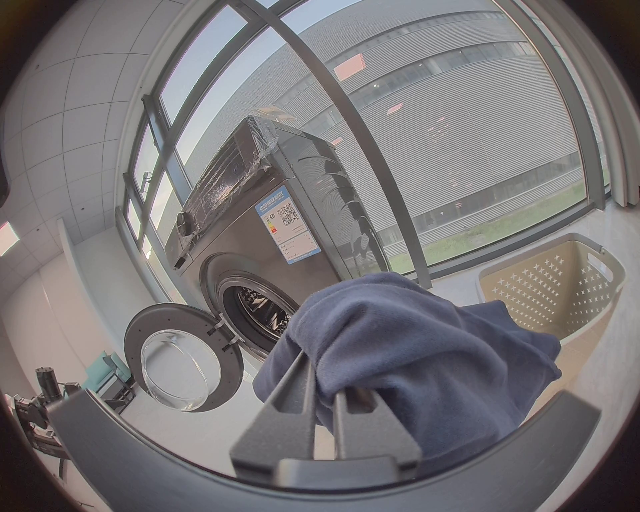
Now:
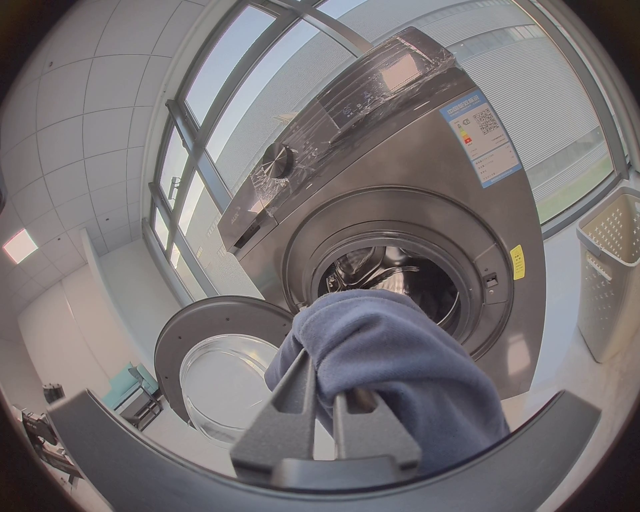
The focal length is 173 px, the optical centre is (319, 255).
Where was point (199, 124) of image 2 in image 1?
[170, 123]
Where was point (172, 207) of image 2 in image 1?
[144, 199]
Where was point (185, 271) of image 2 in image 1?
[156, 263]
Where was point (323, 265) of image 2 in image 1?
[221, 291]
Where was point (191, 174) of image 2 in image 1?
[160, 173]
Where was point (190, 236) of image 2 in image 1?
[161, 232]
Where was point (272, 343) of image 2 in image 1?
[199, 337]
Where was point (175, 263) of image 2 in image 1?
[146, 253]
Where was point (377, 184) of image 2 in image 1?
[232, 251]
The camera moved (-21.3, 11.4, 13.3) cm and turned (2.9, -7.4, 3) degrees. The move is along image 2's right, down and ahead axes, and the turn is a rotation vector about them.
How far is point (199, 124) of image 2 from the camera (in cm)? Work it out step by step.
Same point in image 1: (170, 123)
Lens distortion: too large to triangulate
Depth ~ 125.4 cm
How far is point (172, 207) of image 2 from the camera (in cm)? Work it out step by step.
Same point in image 1: (144, 199)
Lens distortion: too large to triangulate
Depth ~ 203.9 cm
